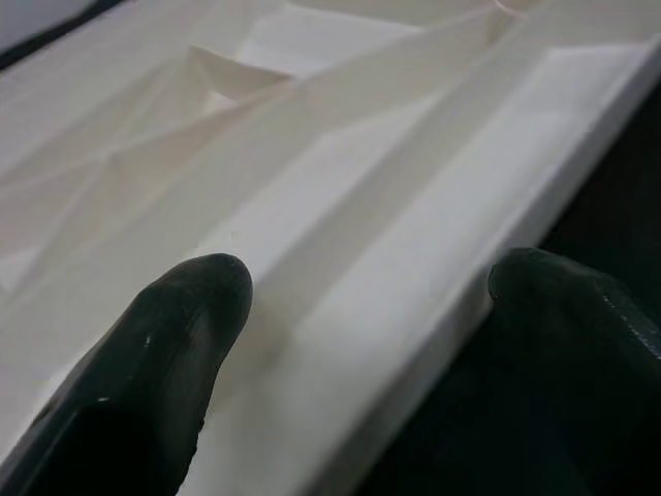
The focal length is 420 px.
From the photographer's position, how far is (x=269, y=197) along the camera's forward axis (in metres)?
0.157

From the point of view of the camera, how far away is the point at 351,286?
0.109 metres

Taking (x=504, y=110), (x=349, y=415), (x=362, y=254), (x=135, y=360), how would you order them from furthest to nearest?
(x=504, y=110)
(x=362, y=254)
(x=349, y=415)
(x=135, y=360)

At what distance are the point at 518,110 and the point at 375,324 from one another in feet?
0.297

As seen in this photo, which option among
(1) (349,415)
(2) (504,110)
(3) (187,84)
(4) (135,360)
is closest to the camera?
(4) (135,360)

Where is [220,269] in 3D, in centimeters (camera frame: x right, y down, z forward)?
(-2.4, 0.5, 8.4)

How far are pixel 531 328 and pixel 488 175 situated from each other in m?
0.056

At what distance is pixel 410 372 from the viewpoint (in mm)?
98

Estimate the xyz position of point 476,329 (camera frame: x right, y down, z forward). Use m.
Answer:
(0.035, 0.021, 0.102)

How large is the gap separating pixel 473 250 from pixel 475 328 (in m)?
0.020

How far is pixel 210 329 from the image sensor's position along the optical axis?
0.238 ft

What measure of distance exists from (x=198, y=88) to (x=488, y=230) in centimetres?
19.1

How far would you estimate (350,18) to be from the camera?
0.267 metres

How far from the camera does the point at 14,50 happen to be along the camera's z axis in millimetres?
332

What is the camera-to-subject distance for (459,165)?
0.131 m

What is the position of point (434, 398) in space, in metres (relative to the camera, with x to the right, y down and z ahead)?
(0.025, 0.038, 0.101)

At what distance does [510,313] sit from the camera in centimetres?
8.8

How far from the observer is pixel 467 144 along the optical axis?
0.449 ft

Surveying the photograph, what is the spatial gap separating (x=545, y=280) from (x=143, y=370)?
2.84 inches

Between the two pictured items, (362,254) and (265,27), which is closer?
(362,254)

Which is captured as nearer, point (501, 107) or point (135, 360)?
point (135, 360)

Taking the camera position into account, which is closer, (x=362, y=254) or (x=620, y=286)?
(x=620, y=286)

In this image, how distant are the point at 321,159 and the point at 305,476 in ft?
0.374
